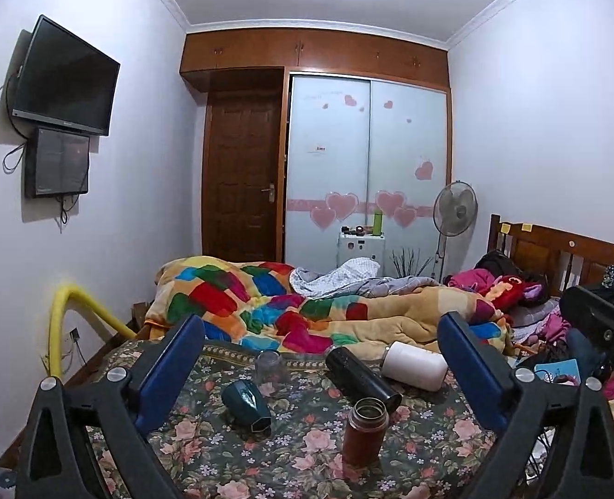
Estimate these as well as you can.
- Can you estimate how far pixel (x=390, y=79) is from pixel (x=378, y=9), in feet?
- 2.2 ft.
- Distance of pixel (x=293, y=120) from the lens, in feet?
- 7.3 ft.
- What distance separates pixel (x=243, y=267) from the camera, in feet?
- 4.7 ft.
